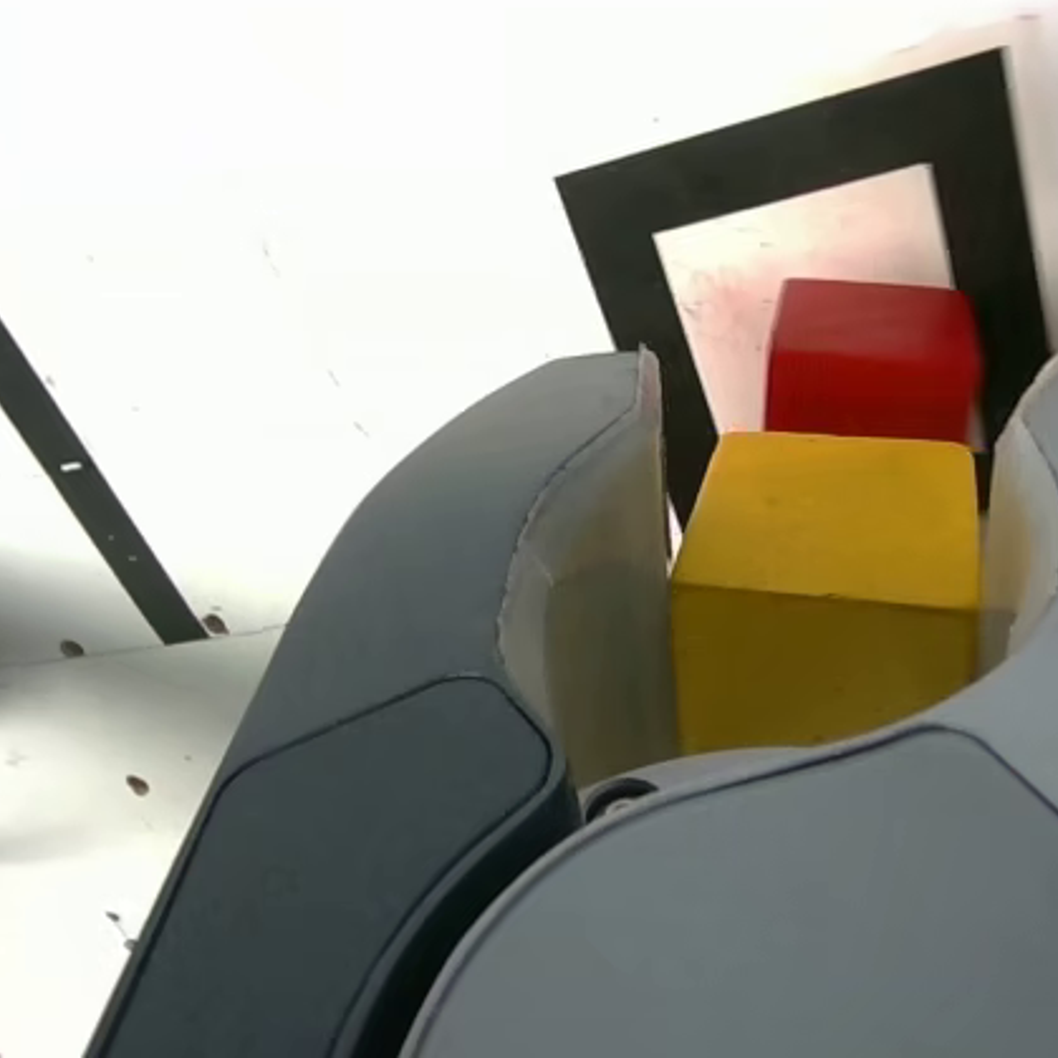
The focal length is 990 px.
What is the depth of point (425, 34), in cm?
21.1
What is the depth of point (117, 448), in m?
0.288
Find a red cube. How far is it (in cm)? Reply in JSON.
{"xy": [864, 357], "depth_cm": 18.6}
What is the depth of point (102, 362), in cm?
27.3
